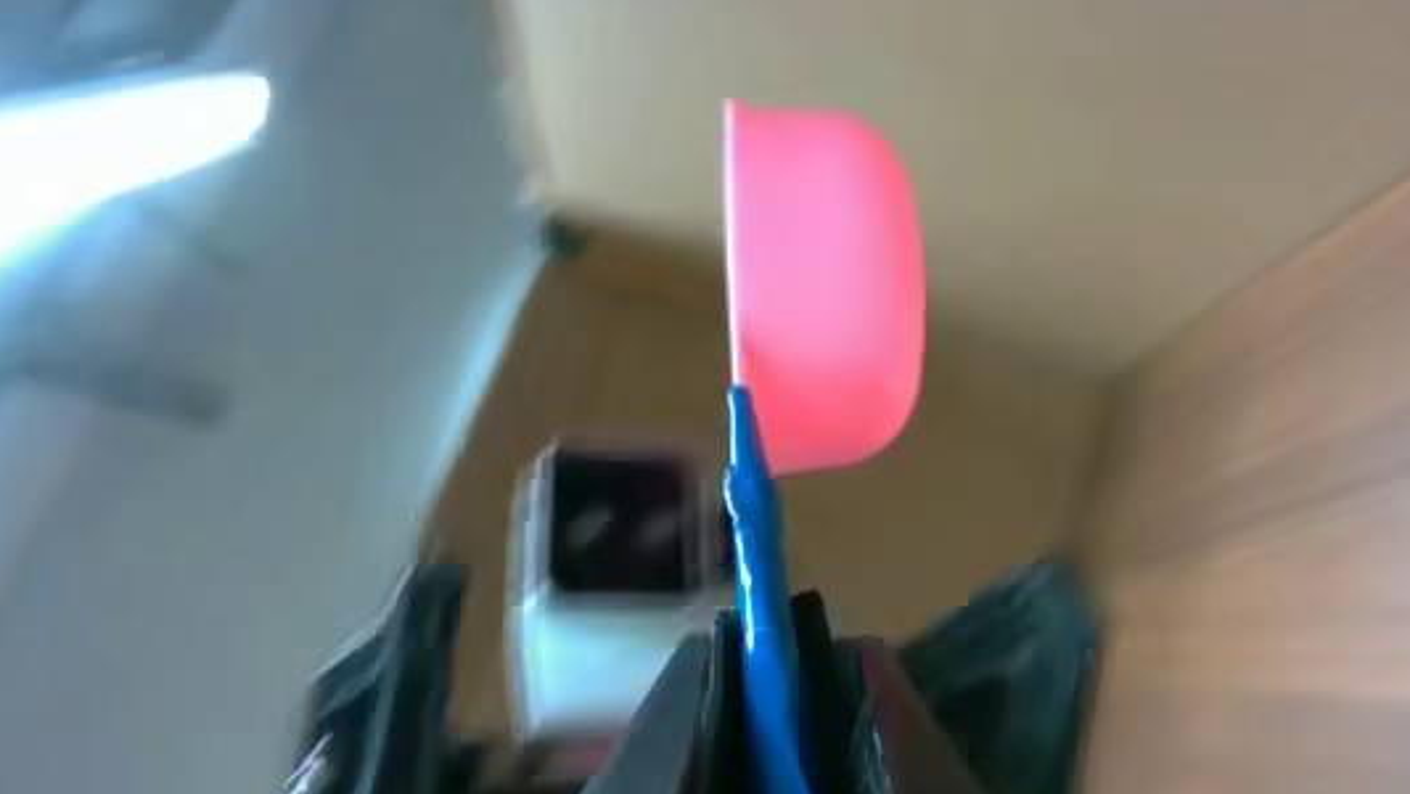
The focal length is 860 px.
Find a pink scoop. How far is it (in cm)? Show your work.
Position in the image: (826, 234)
Edge pixels: (818, 113), (834, 465)
Apparent span = √((834 − 818)² + (465 − 113)²) = 352 px
Physical span ≈ 6.0 cm
Distance = focal length × physical span ÷ apparent span = 860 × 6.0 ÷ 352 = 14.7 cm
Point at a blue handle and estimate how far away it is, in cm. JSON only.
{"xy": [765, 731], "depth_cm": 8.2}
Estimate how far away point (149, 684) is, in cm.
221.7
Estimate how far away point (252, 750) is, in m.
2.206
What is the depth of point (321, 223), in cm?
254.7
